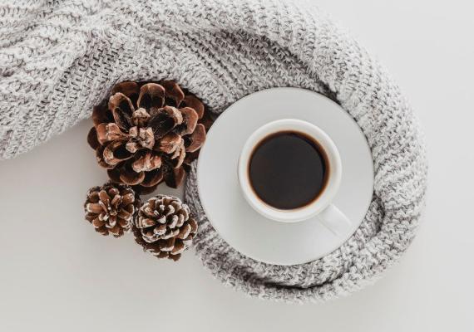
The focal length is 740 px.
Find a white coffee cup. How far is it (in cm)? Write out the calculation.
Pixel: (323, 197)
Edge pixels: (256, 129), (343, 232)
Size in the image = √((343 - 256)² + (232 - 129)²) = 135 px
Physical size ≈ 10.5 cm
Depth = focal length · physical size / size in the image = 740 · 10.5 / 135 = 57.6 cm
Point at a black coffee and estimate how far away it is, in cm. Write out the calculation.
Pixel: (288, 170)
Edge pixels: (249, 173), (327, 167)
Size in the image = √((327 - 249)² + (173 - 167)²) = 78 px
Physical size ≈ 6.3 cm
Depth = focal length · physical size / size in the image = 740 · 6.3 / 78 = 59.8 cm
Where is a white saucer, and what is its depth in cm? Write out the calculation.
Pixel: (230, 194)
Edge pixels: (239, 251), (323, 96)
Size in the image = √((323 - 239)² + (251 - 96)²) = 176 px
Physical size ≈ 14.4 cm
Depth = focal length · physical size / size in the image = 740 · 14.4 / 176 = 60.5 cm
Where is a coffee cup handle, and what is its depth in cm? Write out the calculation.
Pixel: (334, 220)
Edge pixels: (323, 210), (346, 229)
Size in the image = √((346 - 323)² + (229 - 210)²) = 30 px
Physical size ≈ 2.3 cm
Depth = focal length · physical size / size in the image = 740 · 2.3 / 30 = 56.7 cm
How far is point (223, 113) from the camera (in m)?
0.60
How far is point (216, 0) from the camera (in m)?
0.60
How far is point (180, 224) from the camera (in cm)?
59.6
